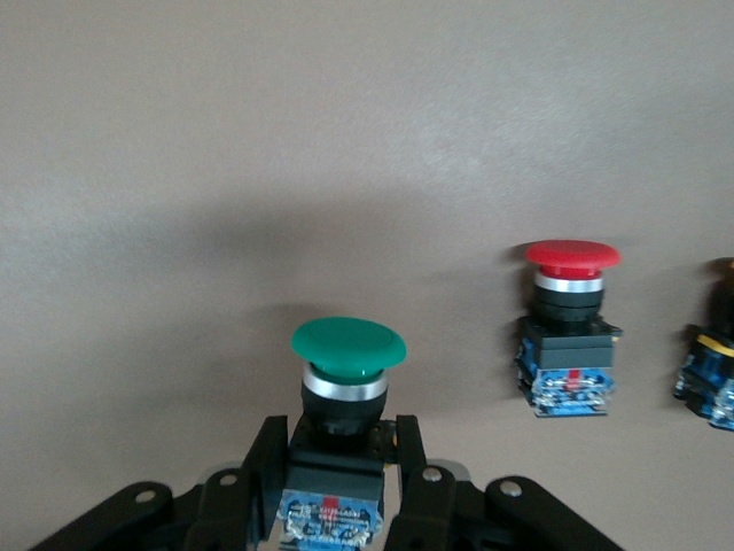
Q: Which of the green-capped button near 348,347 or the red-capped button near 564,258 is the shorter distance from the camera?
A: green-capped button
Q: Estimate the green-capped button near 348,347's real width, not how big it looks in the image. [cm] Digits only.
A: 3.6
